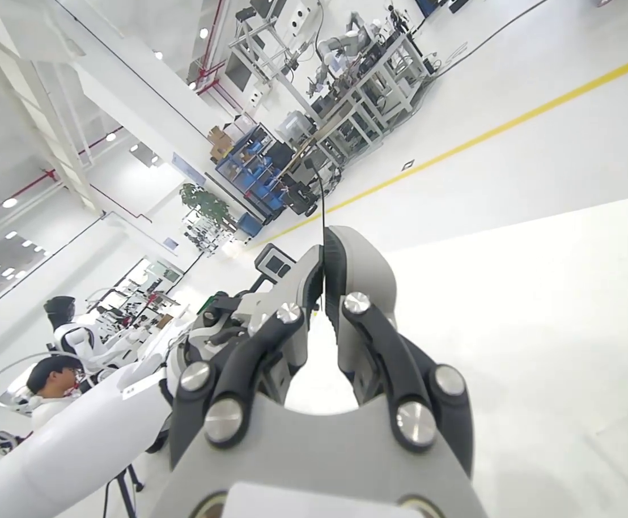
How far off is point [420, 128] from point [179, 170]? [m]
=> 4.86
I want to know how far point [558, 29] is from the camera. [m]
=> 1.95
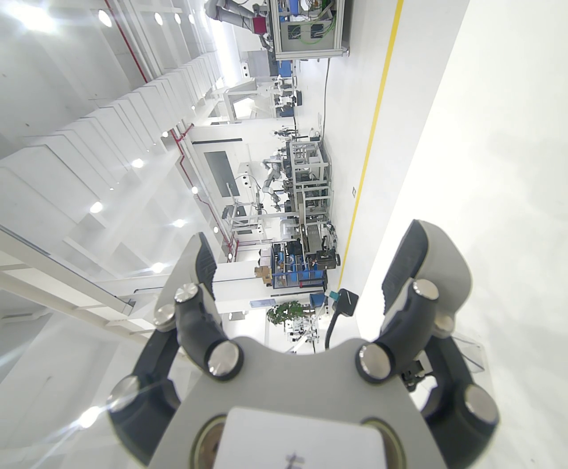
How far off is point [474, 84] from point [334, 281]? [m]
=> 4.82
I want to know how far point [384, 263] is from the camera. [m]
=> 0.53
